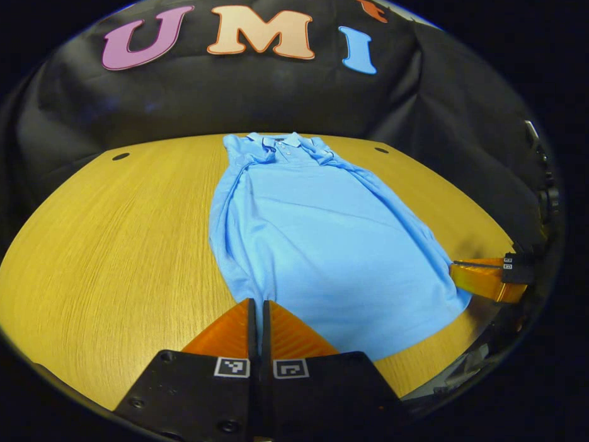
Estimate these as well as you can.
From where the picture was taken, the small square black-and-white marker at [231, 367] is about 57 mm away.
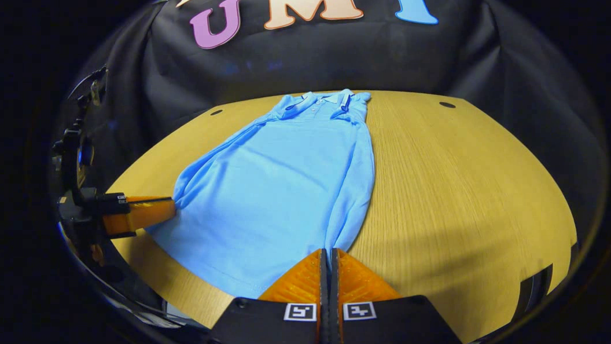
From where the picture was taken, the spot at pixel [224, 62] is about 562 mm away.
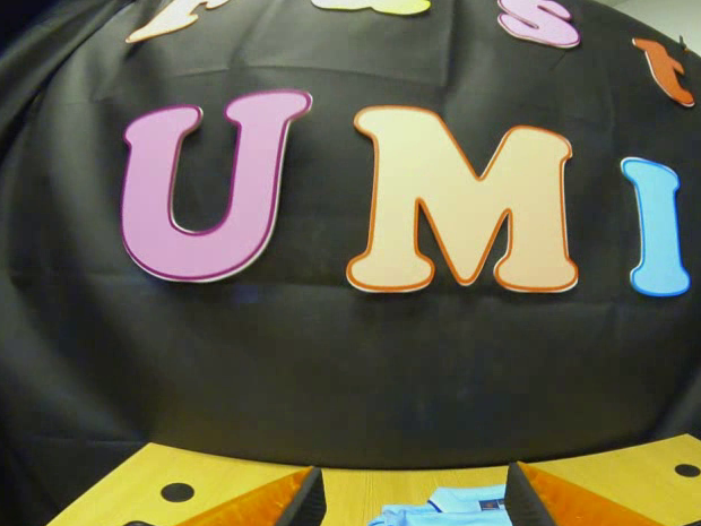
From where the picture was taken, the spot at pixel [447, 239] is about 458 mm away.
